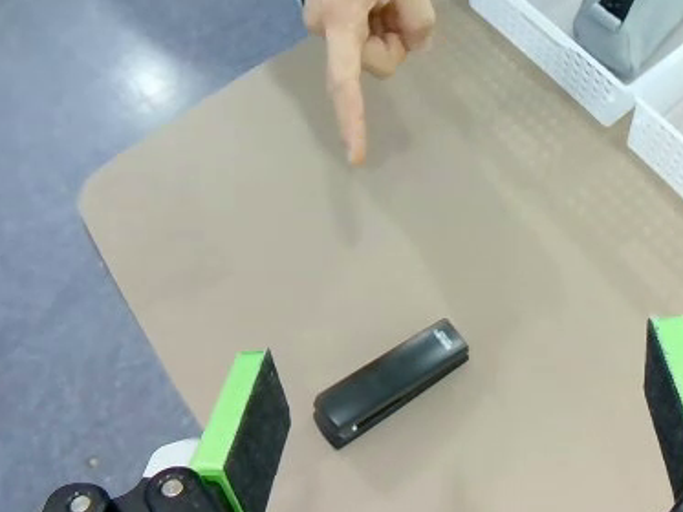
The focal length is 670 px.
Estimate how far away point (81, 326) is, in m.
1.402
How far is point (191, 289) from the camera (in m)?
0.514
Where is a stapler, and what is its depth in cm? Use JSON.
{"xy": [389, 383], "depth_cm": 43.3}
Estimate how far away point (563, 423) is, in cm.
45.6
